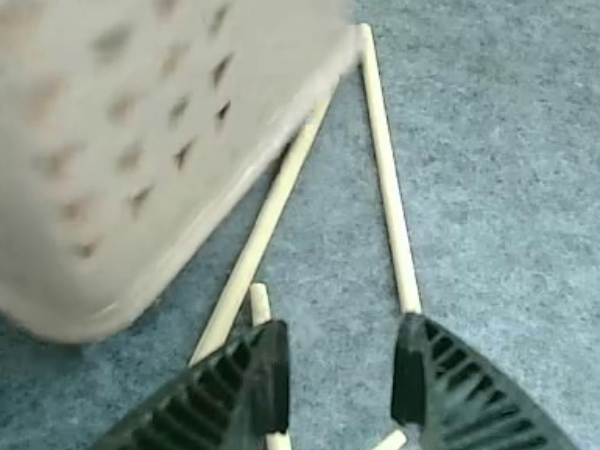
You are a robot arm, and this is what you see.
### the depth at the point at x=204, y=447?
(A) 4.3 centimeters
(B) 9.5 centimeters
B

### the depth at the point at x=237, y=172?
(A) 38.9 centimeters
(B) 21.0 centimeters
B

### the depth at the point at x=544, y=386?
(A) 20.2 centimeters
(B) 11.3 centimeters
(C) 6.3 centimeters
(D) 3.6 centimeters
A

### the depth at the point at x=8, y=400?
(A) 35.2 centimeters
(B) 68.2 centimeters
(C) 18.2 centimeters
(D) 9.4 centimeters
C

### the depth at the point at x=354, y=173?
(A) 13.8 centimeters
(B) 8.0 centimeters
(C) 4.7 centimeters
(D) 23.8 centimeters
D

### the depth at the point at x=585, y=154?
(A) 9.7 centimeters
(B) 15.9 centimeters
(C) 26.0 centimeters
C

